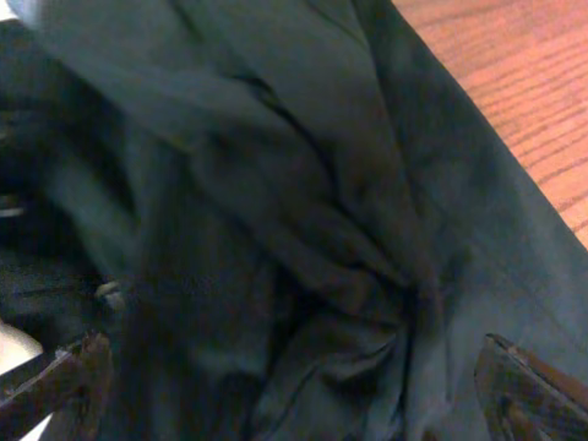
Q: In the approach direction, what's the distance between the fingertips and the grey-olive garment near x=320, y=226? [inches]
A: Approximately 3 inches.
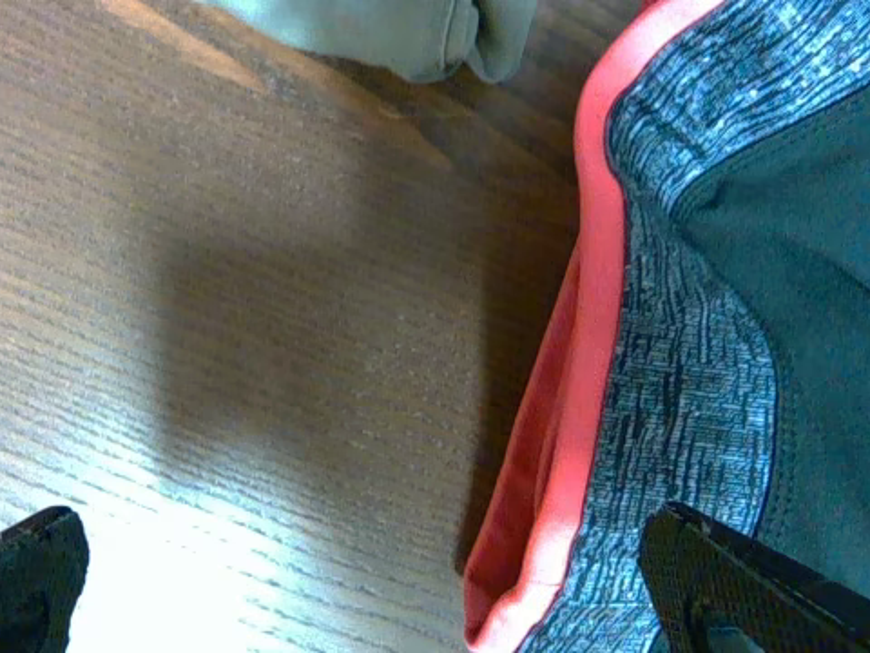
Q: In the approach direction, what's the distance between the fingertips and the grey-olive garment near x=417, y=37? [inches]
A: Approximately 4 inches.
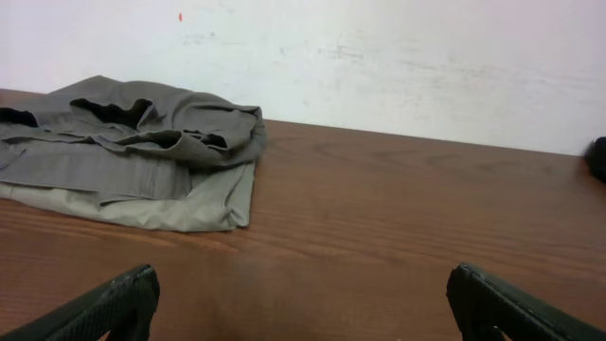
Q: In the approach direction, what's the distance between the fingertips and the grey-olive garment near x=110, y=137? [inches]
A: Approximately 9 inches.
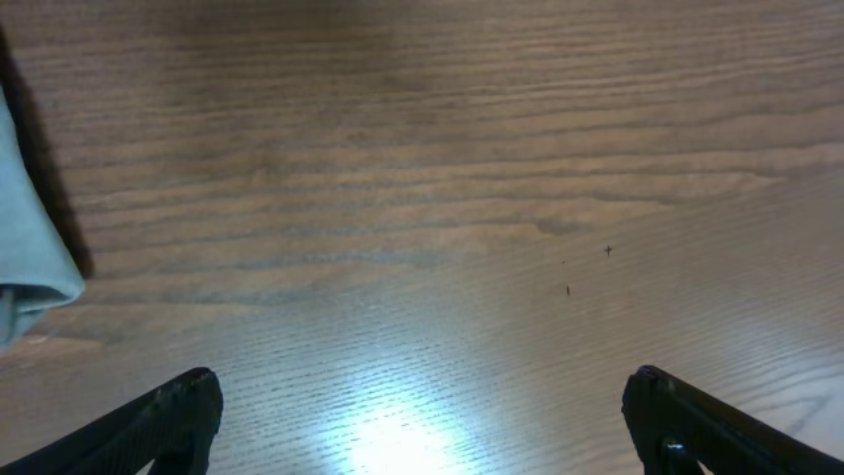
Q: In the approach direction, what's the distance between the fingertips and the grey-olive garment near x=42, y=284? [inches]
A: Approximately 3 inches.
